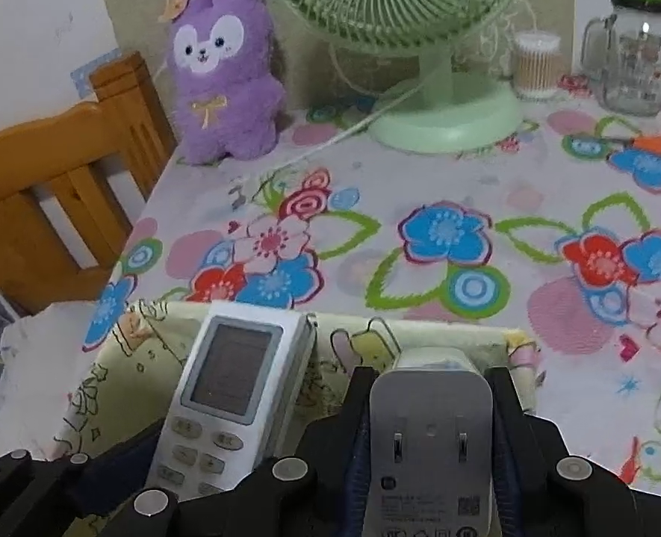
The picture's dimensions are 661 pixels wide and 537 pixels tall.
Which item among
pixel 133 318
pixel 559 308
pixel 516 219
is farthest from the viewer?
pixel 516 219

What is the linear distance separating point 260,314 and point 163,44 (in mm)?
496

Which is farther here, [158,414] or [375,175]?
[375,175]

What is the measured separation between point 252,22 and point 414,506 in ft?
1.589

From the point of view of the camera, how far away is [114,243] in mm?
702

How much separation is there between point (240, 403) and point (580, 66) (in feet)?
1.957

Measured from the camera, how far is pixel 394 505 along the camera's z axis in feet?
0.327

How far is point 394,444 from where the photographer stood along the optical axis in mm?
100

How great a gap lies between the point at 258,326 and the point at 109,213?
592mm

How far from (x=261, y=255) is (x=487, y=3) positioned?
0.909 feet

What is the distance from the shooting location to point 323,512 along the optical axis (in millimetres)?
73

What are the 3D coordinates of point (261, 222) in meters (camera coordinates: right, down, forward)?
(-0.064, -0.041, 0.417)

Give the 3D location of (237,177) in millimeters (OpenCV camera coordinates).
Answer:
(-103, -98, 490)

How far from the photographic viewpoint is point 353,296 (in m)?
0.325

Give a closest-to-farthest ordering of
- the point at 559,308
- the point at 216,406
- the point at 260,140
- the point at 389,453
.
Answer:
the point at 389,453 → the point at 216,406 → the point at 559,308 → the point at 260,140

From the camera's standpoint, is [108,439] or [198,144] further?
[198,144]

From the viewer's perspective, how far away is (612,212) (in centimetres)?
32.0

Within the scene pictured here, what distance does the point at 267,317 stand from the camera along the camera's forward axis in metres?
0.180

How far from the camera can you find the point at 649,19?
13.25 inches

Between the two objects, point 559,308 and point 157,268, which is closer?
point 559,308

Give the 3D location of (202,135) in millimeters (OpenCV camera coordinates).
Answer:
(-150, -147, 495)

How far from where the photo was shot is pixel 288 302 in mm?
337

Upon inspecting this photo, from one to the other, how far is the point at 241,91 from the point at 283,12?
0.126 metres
